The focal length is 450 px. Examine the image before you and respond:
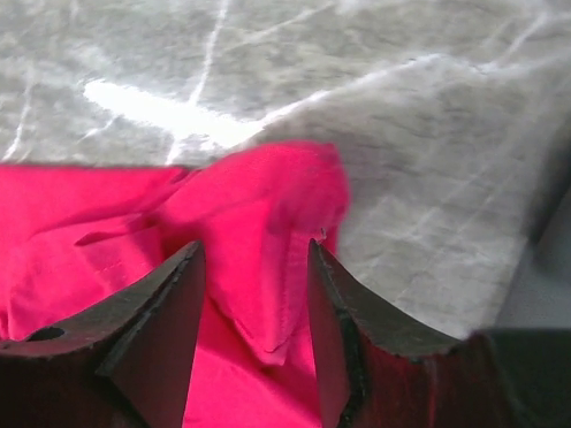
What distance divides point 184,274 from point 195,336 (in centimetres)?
2.6

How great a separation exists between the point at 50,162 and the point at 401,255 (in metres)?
0.175

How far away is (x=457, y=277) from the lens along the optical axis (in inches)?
7.41

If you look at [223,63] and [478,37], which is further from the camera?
[223,63]

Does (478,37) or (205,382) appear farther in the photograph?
(205,382)

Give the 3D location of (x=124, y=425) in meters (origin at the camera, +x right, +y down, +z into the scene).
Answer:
(-0.026, 0.034, 0.073)

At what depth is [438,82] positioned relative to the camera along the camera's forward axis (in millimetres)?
157

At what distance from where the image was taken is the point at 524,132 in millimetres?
157

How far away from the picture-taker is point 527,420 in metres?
0.031

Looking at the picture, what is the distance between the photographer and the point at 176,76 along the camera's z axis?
0.601 feet

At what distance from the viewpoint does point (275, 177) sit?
16.7cm

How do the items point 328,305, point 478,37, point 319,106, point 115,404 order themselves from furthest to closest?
point 319,106
point 478,37
point 328,305
point 115,404

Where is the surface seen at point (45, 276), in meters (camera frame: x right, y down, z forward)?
(-0.127, 0.033, 0.235)

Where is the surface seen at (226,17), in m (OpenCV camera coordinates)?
(-0.022, -0.074, 0.167)

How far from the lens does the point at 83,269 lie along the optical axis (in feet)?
0.742

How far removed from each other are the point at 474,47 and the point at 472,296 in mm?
99

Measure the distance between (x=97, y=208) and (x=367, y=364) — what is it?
0.190 metres

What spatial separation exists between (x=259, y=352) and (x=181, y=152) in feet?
0.311

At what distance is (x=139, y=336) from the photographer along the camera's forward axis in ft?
0.259

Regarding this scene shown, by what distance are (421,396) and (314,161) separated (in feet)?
0.392

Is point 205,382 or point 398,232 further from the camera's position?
point 205,382

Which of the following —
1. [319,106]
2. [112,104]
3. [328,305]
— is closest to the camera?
[328,305]

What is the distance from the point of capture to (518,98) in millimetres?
152
